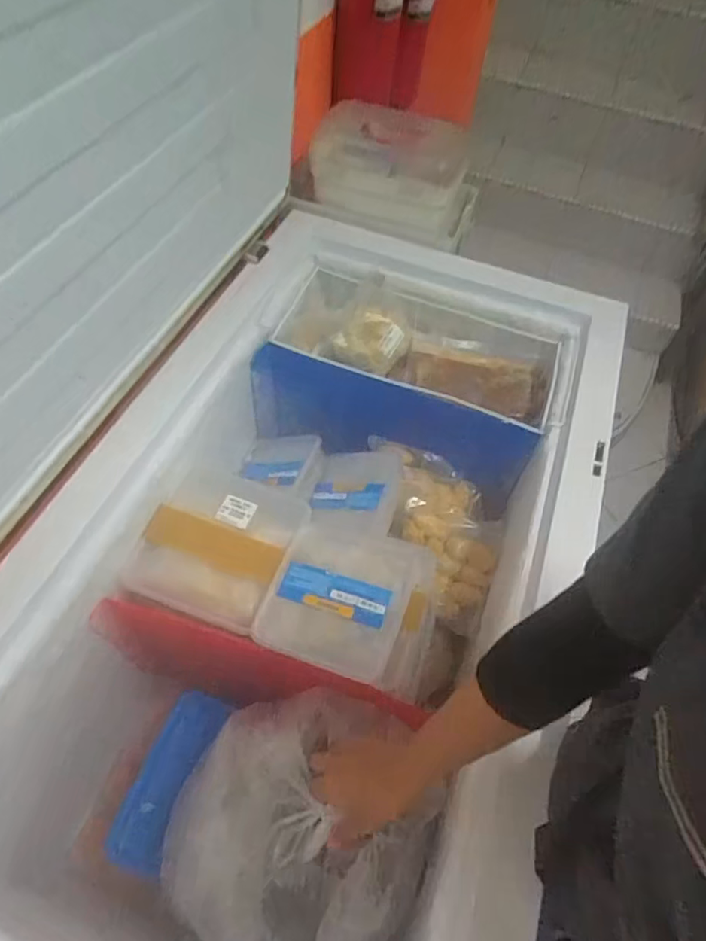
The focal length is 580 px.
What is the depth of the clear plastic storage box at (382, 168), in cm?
105.7
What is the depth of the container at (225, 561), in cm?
77.7
